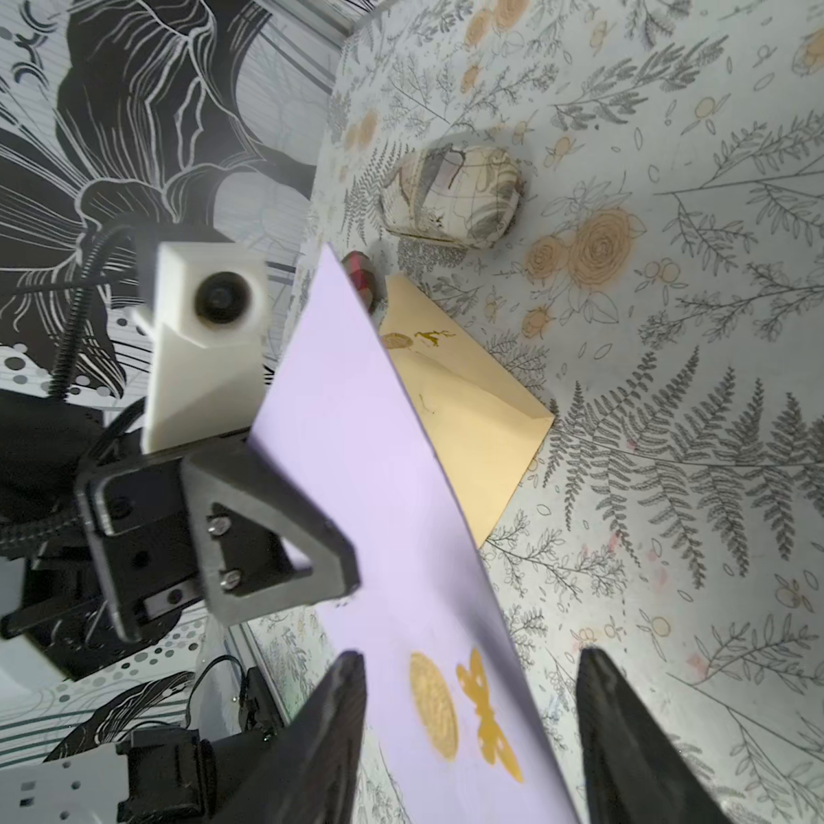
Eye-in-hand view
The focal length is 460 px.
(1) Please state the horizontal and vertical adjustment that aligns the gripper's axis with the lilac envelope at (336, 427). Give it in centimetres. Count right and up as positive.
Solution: -4.1, 2.2
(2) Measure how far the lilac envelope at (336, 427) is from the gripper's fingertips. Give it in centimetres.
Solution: 7.6
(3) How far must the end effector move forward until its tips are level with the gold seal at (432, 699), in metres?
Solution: 0.022
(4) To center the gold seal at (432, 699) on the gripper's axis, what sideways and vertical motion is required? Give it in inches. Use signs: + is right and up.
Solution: -0.5, -1.6
